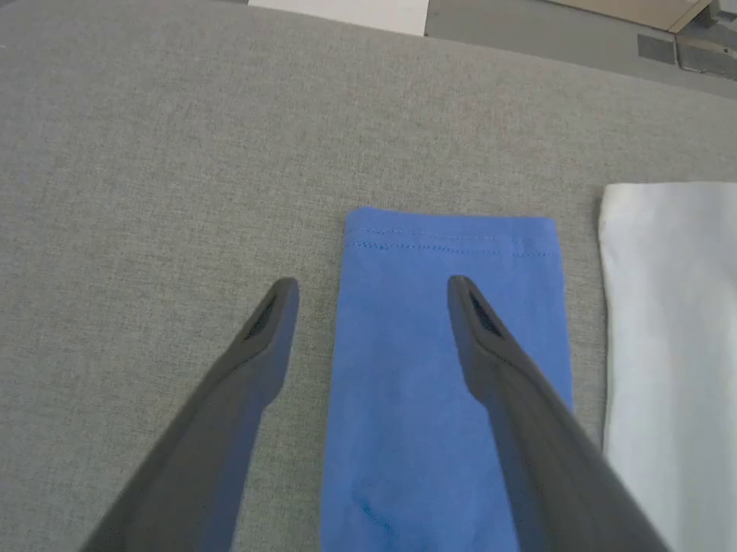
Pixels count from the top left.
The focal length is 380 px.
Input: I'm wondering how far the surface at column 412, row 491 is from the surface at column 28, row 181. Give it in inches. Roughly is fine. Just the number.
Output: 9
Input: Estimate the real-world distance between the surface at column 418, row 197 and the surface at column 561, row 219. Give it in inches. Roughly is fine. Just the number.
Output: 3
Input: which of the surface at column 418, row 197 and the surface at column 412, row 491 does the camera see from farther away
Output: surface at column 418, row 197
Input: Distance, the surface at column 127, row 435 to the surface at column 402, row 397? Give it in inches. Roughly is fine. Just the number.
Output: 5
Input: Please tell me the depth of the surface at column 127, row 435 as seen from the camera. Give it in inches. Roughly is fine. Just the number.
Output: 6
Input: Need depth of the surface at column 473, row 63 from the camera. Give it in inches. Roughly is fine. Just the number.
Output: 9
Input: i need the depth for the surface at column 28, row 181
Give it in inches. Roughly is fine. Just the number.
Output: 7
